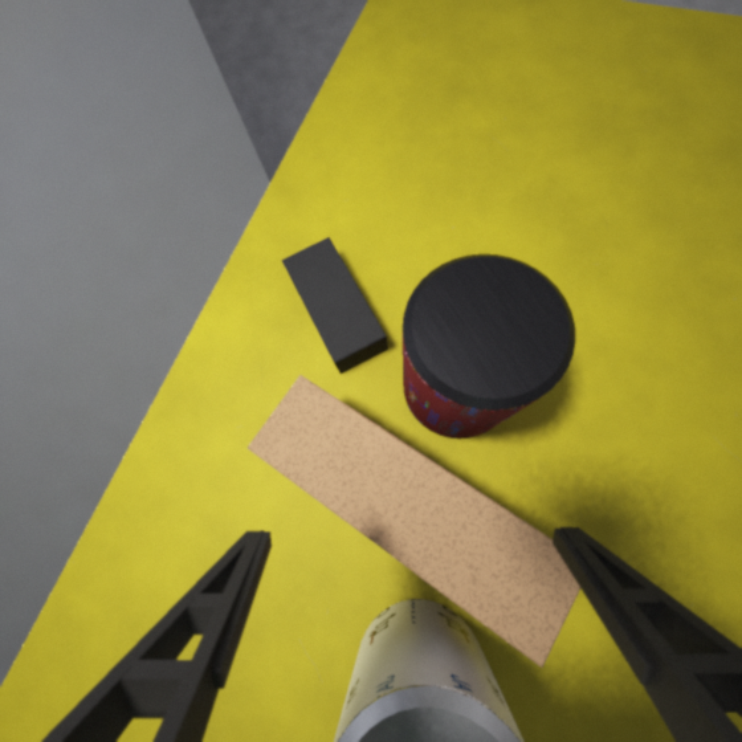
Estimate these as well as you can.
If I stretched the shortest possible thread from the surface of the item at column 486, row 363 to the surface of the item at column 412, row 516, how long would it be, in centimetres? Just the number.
2.2
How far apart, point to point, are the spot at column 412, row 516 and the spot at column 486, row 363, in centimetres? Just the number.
7.8
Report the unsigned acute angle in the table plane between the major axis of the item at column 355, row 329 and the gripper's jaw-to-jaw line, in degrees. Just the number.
63
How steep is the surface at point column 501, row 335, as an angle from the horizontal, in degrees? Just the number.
0
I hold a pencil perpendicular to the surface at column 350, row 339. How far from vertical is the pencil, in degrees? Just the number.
0
